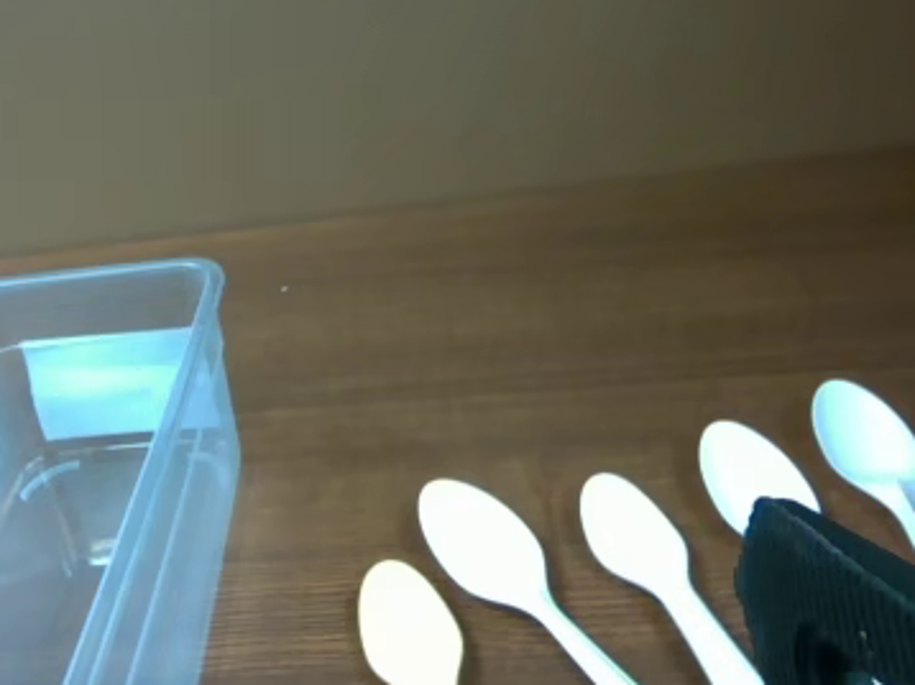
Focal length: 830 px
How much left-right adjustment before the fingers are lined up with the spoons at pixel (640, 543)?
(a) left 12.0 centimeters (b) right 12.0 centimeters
(b)
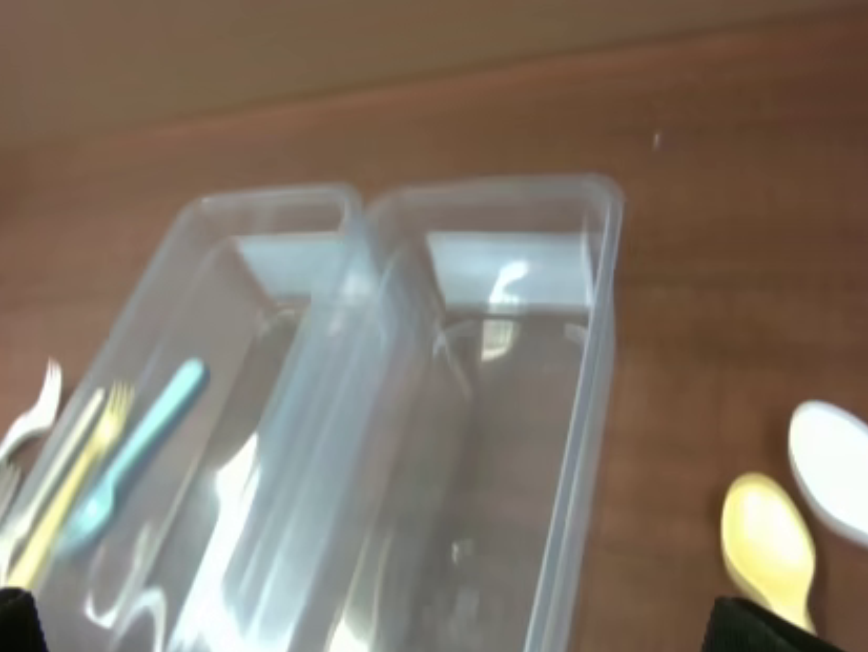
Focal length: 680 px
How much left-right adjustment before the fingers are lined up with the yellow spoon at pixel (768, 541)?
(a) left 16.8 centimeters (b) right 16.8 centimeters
(b)
